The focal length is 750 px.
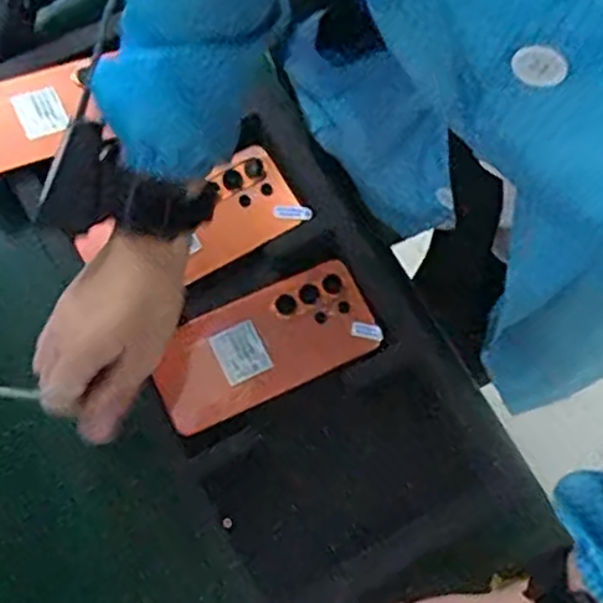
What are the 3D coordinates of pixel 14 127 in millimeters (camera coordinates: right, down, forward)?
(-221, -134, 561)

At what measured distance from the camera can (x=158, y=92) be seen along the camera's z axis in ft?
1.28

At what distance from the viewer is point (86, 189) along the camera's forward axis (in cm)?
44.4

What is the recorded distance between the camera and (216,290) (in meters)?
0.56

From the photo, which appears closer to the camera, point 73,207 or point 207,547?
point 73,207

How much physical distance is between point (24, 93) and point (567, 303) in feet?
1.41

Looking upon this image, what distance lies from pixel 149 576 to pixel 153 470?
7.1 centimetres

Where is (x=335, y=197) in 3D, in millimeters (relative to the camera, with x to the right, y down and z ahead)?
(26, -81, 592)

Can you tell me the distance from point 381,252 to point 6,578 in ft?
1.15

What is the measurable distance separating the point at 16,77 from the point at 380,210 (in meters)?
0.30

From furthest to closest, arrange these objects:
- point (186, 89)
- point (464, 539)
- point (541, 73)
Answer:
point (464, 539) > point (186, 89) > point (541, 73)

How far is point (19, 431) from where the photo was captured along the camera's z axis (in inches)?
19.00

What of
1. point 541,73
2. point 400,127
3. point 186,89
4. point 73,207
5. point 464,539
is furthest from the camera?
point 464,539

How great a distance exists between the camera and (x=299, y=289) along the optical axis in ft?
1.89

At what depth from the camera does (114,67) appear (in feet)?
1.33

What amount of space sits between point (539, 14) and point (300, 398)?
1.127 ft

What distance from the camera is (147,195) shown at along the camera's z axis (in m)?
0.43

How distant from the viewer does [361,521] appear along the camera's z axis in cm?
54.9

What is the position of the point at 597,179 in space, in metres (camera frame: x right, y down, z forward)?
(0.117, -0.049, 0.312)

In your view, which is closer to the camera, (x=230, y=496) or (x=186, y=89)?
(x=186, y=89)

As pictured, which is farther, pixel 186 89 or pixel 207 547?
pixel 207 547

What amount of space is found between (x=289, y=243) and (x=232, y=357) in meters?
0.10

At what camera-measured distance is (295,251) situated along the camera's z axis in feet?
1.90
